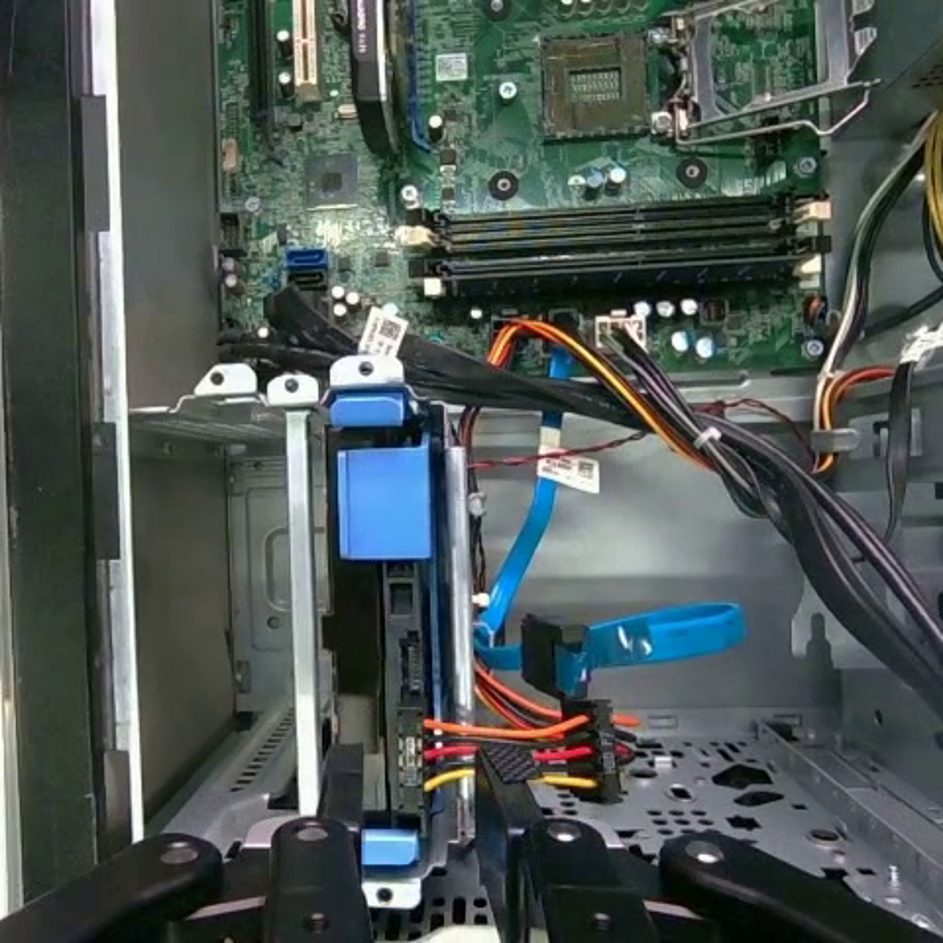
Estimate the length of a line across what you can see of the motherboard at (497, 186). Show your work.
Physical size ≈ 24.5 cm
Edge pixels: (221, 186), (822, 186)
Size in pixels = 822 - 221 = 601 px
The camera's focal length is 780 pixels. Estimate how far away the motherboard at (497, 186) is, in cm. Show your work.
Depth = focal length · physical size / size in pixels = 780 · 24.5 / 601 = 31.8 cm
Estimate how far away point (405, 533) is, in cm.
18.4
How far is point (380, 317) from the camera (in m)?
0.25
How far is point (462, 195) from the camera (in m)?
0.32
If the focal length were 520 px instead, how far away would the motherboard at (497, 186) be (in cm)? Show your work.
Depth = focal length · physical size / size in pixels = 520 · 24.5 / 601 = 21.2 cm
